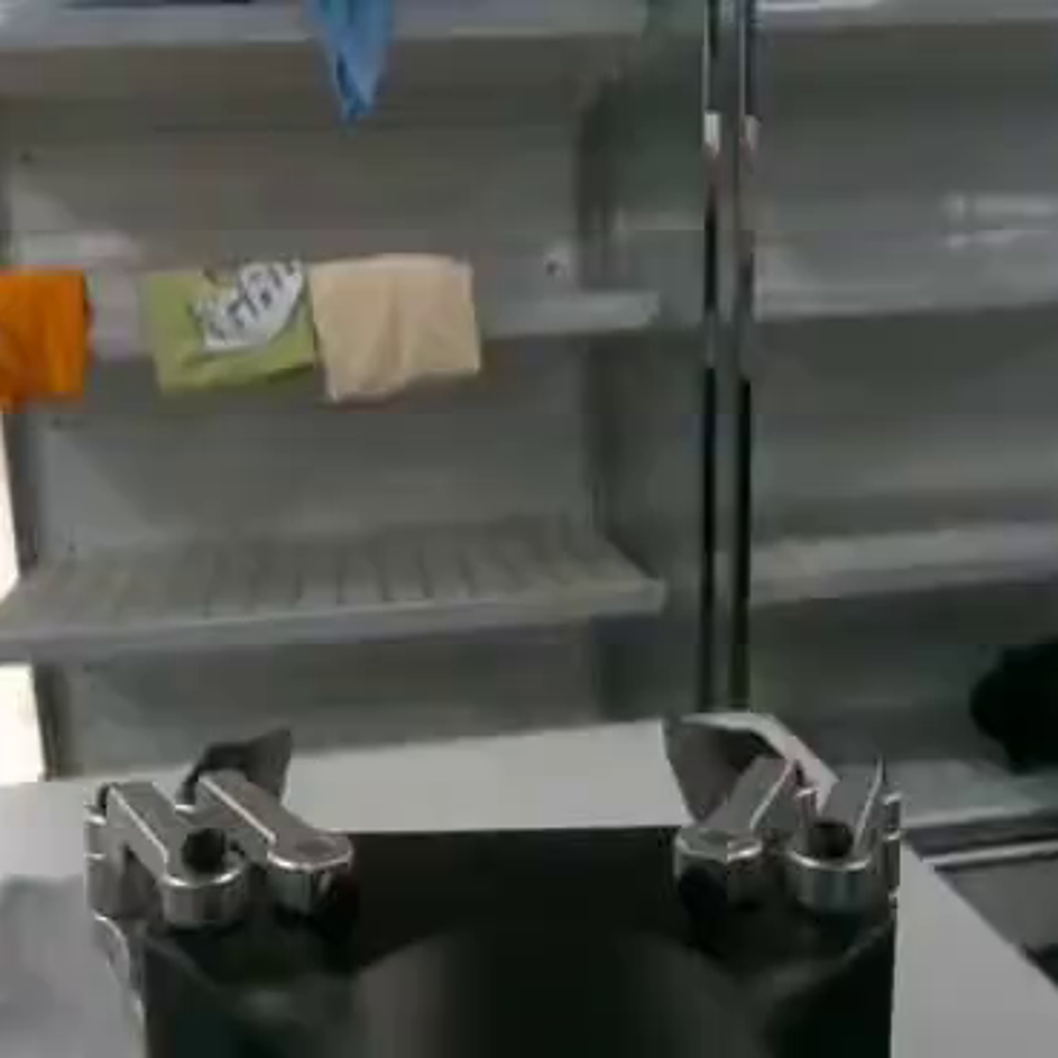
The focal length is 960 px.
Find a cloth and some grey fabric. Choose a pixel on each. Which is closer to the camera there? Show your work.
Cloth: at (389, 303), depth ~ 112.7 cm
Grey fabric: at (21, 1001), depth ~ 43.8 cm
Depths: 43.8 < 112.7
Closer: grey fabric
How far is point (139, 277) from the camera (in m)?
1.472
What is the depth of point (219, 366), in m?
1.105
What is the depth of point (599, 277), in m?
1.480
